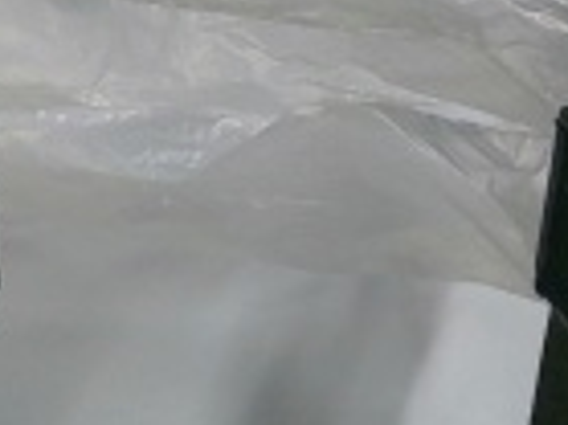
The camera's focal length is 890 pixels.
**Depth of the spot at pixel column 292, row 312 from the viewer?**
0.198 metres

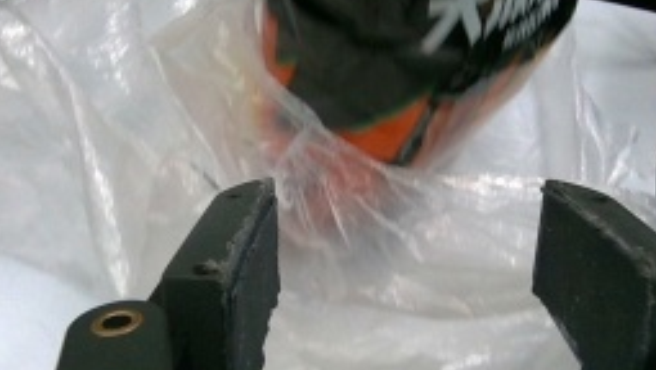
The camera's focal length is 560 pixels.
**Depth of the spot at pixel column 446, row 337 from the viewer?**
0.238 metres

